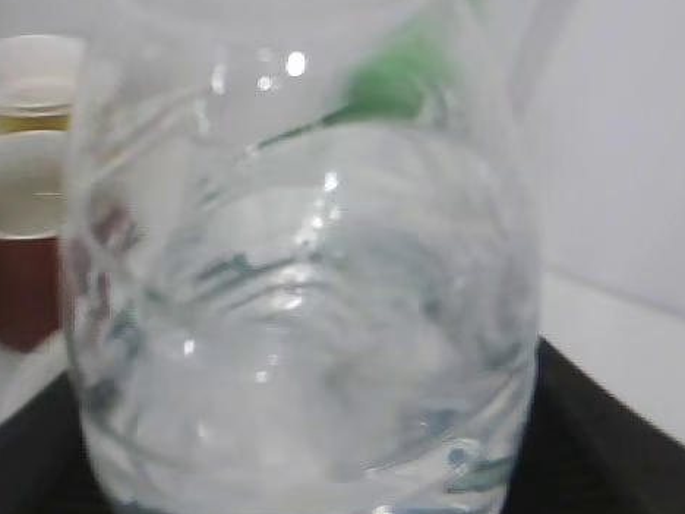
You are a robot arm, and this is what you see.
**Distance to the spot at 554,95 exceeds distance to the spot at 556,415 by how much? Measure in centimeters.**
31 cm.

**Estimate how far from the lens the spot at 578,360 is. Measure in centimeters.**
41 cm.

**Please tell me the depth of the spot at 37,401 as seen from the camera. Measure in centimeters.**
9 cm.

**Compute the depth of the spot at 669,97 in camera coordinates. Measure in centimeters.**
37 cm.

